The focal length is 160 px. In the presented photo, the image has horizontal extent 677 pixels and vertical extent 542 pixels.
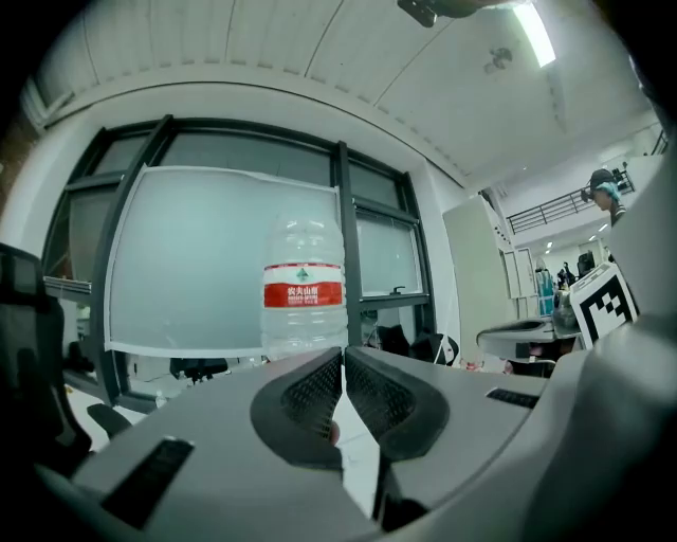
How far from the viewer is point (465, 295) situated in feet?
3.757

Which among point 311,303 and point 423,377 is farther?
point 311,303

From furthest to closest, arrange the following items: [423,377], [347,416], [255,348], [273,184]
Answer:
[273,184] → [255,348] → [347,416] → [423,377]

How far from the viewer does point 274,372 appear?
0.236ft

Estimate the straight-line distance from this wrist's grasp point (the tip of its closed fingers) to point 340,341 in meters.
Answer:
0.297

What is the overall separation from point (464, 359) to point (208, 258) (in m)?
2.039

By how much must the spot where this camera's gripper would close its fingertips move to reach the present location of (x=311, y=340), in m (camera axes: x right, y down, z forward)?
(-0.070, 0.101, 0.226)

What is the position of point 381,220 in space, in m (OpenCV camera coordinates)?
(0.390, -0.469, 1.434)

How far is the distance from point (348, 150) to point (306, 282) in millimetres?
1635

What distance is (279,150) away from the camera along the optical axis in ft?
3.897

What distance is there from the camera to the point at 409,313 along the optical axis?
155.6 cm

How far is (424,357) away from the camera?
1.013m

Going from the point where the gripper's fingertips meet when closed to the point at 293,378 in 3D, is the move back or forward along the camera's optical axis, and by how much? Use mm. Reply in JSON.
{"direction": "back", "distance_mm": 43}

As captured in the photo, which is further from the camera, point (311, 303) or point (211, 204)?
point (211, 204)

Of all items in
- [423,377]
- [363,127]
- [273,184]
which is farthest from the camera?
[363,127]

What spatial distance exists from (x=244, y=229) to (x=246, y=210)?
0.138m

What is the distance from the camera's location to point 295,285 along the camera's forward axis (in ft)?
1.124

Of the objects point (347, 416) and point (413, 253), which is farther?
point (413, 253)

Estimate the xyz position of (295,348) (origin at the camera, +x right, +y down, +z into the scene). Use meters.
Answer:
(-0.098, 0.174, 0.329)

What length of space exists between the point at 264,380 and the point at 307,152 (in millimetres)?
1742

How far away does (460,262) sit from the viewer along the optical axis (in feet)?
3.948

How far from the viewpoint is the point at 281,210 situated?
103.4 cm

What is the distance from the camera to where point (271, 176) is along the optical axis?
1032 millimetres

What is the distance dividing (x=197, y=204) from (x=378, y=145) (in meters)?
1.663

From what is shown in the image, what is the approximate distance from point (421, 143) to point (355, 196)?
125.6 cm

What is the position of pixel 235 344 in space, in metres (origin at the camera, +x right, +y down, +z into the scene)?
(-0.597, 0.424, 0.775)

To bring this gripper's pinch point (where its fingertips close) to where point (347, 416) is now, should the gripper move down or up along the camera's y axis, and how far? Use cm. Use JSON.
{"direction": "down", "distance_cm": 28.0}
